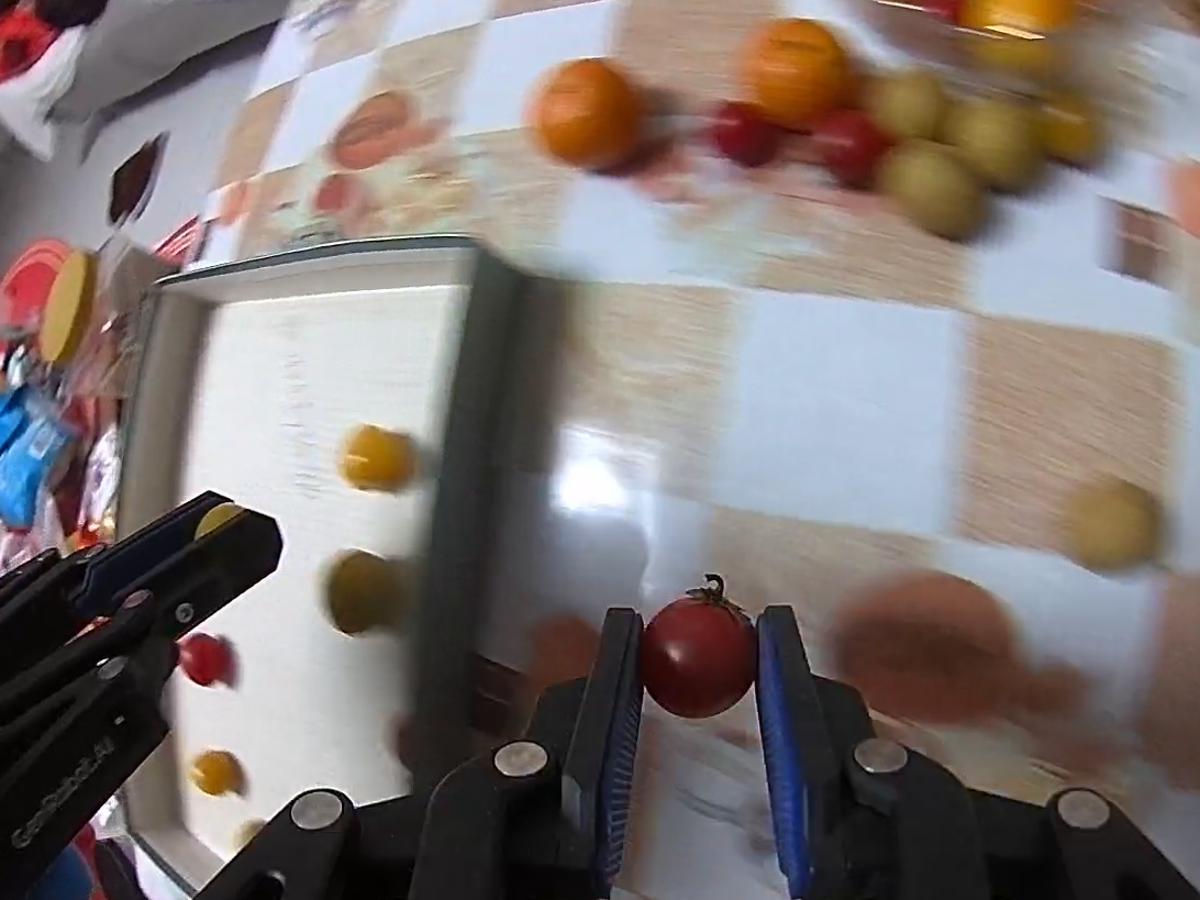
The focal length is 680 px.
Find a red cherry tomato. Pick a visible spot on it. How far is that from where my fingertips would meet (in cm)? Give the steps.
Where the fingertips would meet: at (700, 645), depth ≈ 12.9 cm
Red cherry tomato: at (696, 654), depth ≈ 10.9 cm
Ahead = object depth - fingertip depth = 10.9 - 12.9 = -2.0 cm
Right of the fingertips ≈ -0.1 cm
Down from the fingertips ≈ -0.4 cm
Total distance = √(ahead² + right² + down²) = √((-2.0)² + (-0.1)² + (-0.4)²) = 2.0 cm
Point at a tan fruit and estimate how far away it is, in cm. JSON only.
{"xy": [928, 178], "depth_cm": 16.3}
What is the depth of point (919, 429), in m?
0.177
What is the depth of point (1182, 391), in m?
0.155
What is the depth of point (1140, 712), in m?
0.148
